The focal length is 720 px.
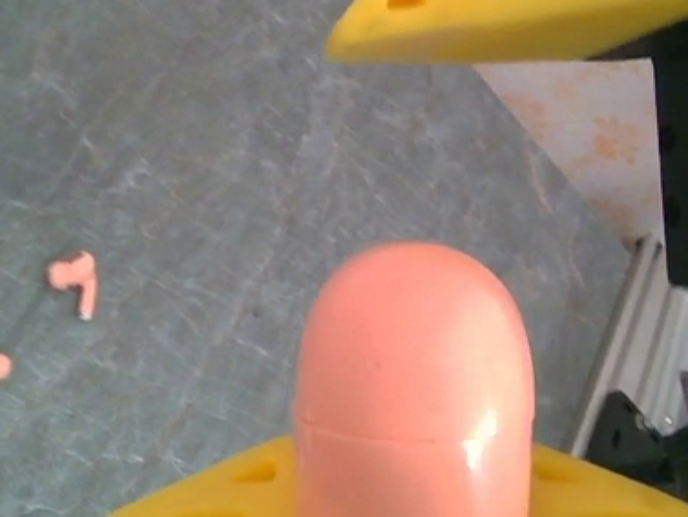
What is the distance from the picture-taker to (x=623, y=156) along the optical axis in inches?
26.73

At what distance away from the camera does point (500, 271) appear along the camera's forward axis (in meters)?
0.556

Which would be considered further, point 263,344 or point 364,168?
point 364,168

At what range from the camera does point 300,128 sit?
0.495 m

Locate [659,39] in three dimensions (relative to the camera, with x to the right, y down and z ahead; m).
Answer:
(0.061, -0.042, 0.131)

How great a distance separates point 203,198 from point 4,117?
112 millimetres

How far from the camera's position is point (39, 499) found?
1.058 ft

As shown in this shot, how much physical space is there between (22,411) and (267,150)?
0.708 ft

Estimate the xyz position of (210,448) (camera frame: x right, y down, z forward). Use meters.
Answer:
(-0.066, 0.095, 0.372)

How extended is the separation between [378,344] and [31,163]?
364mm

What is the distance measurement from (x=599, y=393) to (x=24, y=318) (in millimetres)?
422

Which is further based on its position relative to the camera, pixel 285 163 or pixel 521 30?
pixel 285 163

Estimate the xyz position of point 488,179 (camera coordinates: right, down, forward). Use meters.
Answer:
(0.121, -0.066, 0.592)

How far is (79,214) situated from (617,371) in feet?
1.425

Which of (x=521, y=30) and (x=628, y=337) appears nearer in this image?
(x=521, y=30)

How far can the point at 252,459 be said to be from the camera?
8.1cm

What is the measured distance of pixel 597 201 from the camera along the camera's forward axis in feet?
2.370

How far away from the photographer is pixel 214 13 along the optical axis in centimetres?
49.1

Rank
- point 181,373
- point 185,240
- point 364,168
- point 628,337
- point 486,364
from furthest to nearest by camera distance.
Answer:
point 628,337 → point 364,168 → point 185,240 → point 181,373 → point 486,364

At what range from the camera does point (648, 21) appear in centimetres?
11.2

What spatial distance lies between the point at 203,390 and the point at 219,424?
0.064 feet

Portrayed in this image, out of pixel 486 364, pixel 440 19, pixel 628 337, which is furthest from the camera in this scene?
pixel 628 337

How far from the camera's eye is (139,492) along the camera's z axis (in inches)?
13.62
